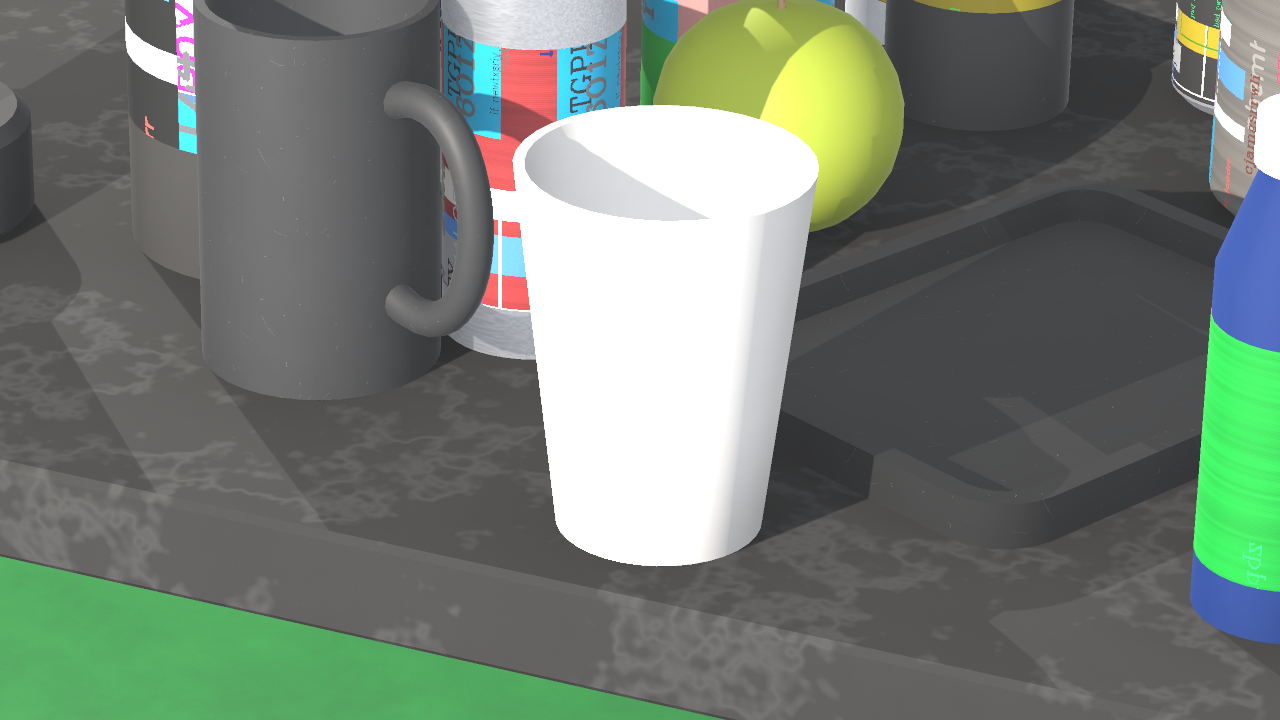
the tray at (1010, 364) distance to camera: 1.34 m
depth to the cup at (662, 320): 1.19 m
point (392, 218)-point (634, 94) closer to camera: point (392, 218)
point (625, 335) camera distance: 1.19 m
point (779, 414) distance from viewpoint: 1.28 m
